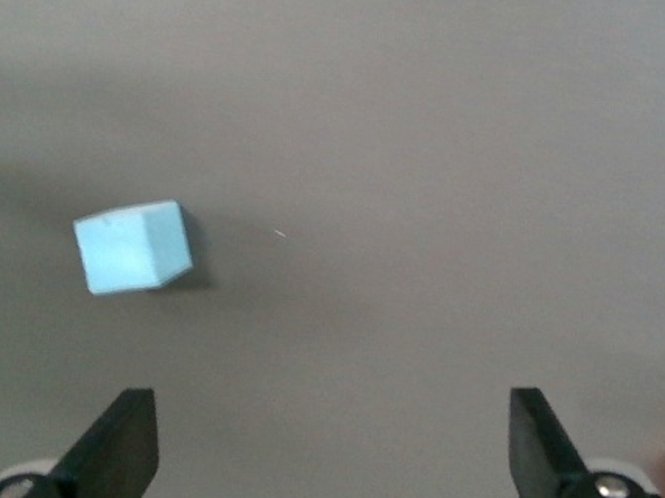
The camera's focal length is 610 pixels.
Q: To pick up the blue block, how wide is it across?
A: 84 mm
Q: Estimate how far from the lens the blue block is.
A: 465 mm
